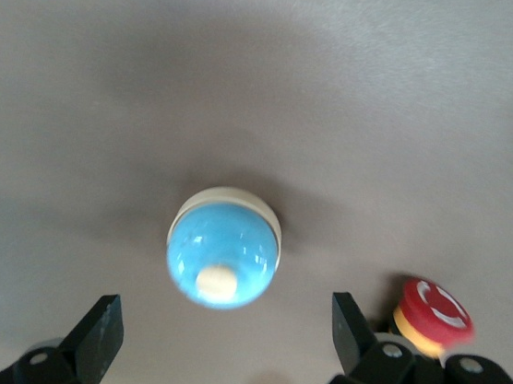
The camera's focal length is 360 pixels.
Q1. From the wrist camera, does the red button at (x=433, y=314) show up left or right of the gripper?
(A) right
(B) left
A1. (A)

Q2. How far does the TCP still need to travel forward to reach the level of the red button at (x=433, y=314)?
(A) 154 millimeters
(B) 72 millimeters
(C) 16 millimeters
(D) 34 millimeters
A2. (C)

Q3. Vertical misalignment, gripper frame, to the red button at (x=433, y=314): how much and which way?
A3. Down: 17 millimeters

